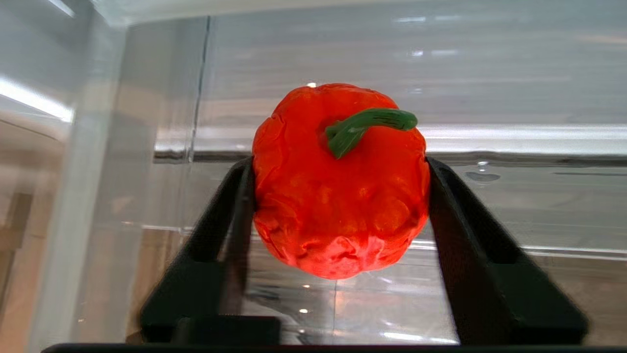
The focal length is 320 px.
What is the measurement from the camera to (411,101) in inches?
8.11

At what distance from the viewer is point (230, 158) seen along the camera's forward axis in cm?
24.7

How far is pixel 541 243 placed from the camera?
22.1 cm

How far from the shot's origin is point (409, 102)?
8.12 inches
